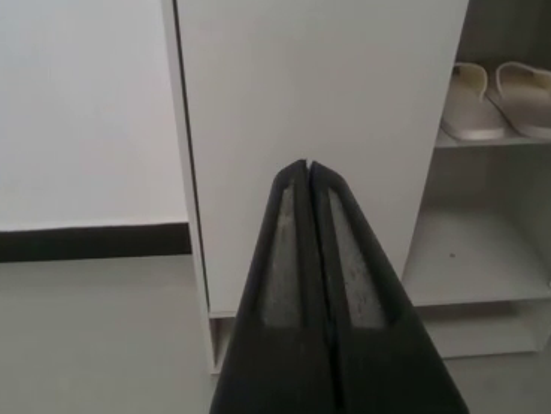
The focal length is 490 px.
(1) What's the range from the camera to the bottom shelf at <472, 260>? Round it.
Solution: 70 centimetres
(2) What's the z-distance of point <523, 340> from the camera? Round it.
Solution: 75 centimetres
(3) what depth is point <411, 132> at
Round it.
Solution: 46 centimetres
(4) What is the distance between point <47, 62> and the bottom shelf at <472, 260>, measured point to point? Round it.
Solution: 65 centimetres
